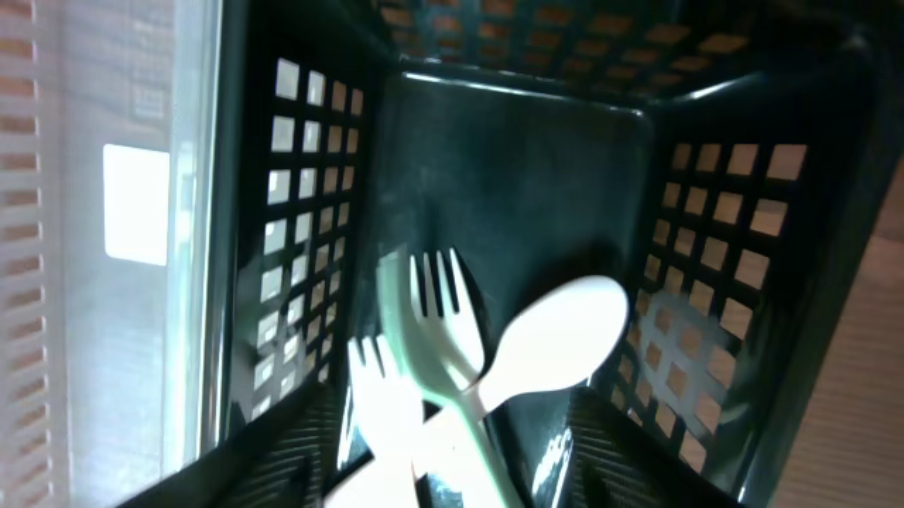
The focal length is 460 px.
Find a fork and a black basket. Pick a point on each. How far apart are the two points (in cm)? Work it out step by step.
Fork: at (384, 392), depth ≈ 16.5 cm
Black basket: at (647, 141), depth ≈ 16.2 cm
Gap across the image ≈ 13.0 cm
Depth gap = 16.5 - 16.2 = 0.3 cm
Distance = sqrt(gap across the image^2 + depth gap^2) = sqrt(13.0^2 + 0.3^2) = 13.0 cm
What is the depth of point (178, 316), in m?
0.194
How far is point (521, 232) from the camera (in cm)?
17.2
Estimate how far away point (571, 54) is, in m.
0.127
